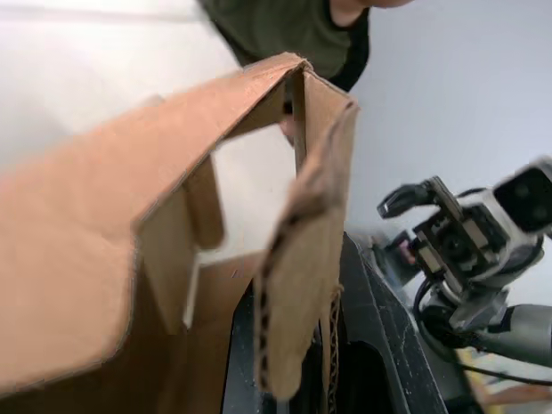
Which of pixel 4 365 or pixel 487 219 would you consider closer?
pixel 4 365

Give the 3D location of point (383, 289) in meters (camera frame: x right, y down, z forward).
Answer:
(0.021, 0.017, 0.070)

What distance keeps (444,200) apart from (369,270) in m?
0.199

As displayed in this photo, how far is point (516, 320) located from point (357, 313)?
1.246 ft

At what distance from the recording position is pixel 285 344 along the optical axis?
0.192 feet

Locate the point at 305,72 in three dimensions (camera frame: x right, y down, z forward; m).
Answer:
(0.006, -0.027, 0.071)

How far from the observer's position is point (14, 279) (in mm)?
67

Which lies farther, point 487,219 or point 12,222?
point 487,219

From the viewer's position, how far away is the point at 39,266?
0.224 feet

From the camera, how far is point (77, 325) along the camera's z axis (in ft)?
0.205

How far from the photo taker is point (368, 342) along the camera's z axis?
0.062 metres

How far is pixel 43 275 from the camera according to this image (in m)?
0.067

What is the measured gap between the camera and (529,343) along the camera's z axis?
0.345m

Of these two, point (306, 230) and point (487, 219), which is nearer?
point (306, 230)

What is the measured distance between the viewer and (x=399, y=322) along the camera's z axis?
0.213ft

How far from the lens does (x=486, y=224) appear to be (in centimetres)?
24.3

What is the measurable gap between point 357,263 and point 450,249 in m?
0.219

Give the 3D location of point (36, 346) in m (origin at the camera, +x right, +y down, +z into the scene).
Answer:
(-0.042, 0.025, 0.060)

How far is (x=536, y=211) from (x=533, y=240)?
27 millimetres

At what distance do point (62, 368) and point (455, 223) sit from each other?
0.837 ft

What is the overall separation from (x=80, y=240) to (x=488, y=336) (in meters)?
0.415
